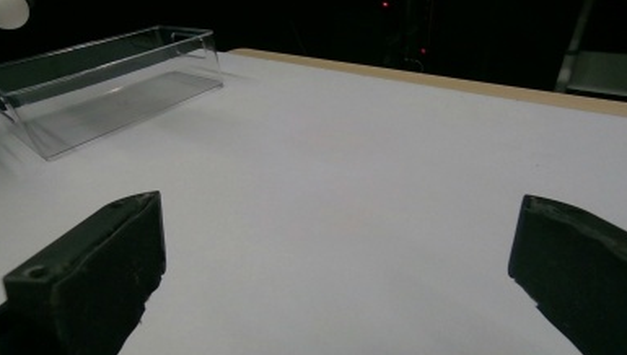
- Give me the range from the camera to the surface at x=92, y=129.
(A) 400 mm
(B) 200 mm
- A
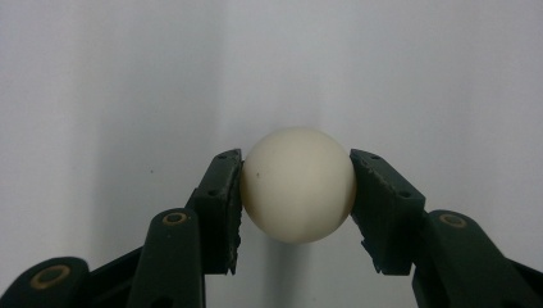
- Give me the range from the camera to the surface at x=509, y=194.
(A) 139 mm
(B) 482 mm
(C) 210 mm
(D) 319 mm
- A
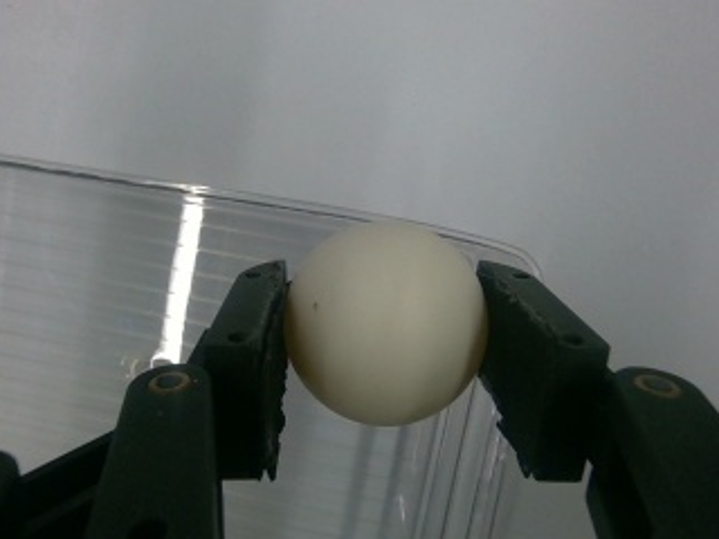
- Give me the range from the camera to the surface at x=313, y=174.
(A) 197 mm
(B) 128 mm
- A
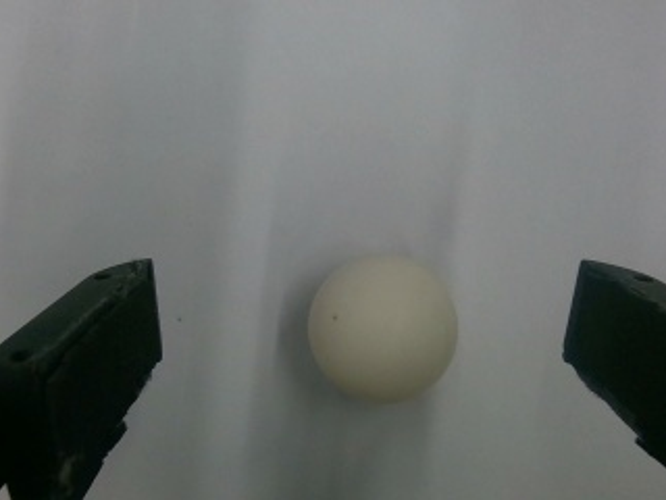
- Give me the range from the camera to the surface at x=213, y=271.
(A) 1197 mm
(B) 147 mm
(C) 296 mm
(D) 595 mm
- B
